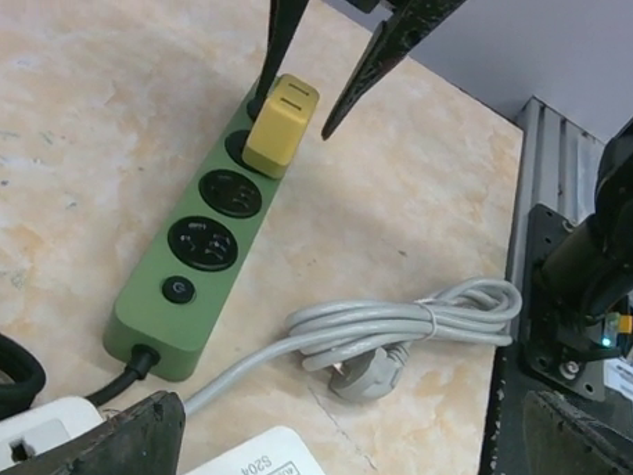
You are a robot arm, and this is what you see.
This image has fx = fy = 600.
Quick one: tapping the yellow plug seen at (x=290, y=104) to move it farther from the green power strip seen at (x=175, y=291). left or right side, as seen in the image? left
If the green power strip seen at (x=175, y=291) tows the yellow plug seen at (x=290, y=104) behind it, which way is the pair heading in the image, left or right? left
